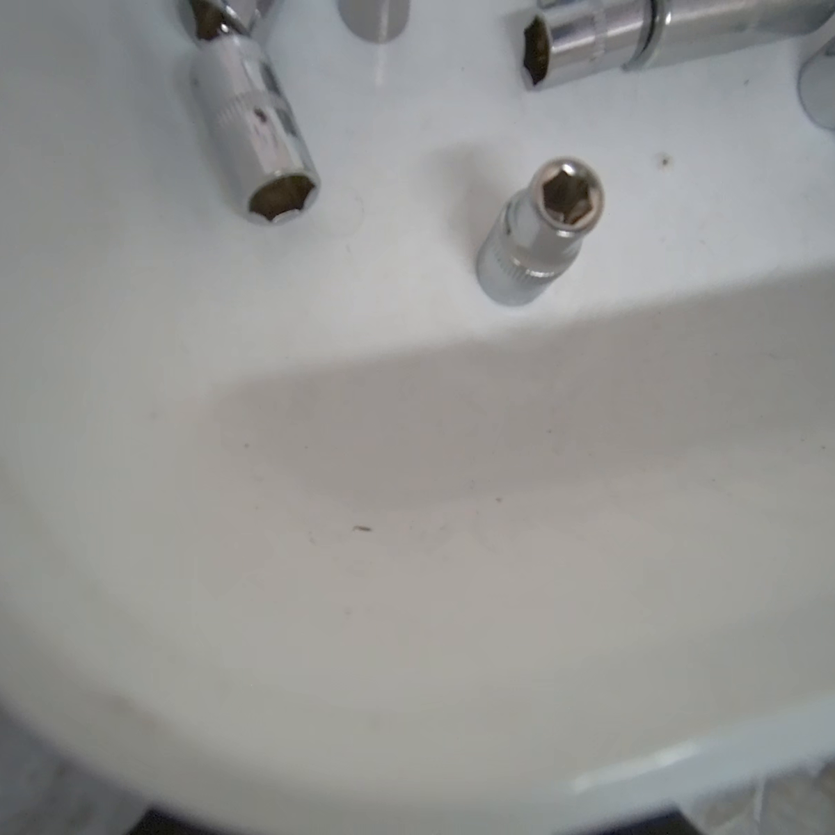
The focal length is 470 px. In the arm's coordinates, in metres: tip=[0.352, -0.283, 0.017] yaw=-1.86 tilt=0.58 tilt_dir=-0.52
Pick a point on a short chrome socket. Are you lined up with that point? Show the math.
Short chrome socket: at (552, 213)
Spot straight below the gripper: (413, 700)
Offset right in the picture ≈ 0.020 m
Offset up in the picture ≈ 0.083 m
Picture right, in the arm's axes = (cos(yaw), sin(yaw)) = (cos(-1.86), sin(-1.86)) = (-0.285, -0.958)
Picture up, in the arm's axes = (-sin(yaw), cos(yaw)) = (0.958, -0.285)
Move = offset right · picture right + offset up · picture up = 0.020 · (-0.285, -0.958) + 0.083 · (0.958, -0.285) = (0.074, -0.043) m
Target = tip + move = (0.352, -0.283) + (0.074, -0.043) = (0.426, -0.326) m
Distance to move = √(0.074² + (-0.043)²) = 0.086 m
Lined up (within 0.02 m)? 0.086 ≥ 0.02, so no
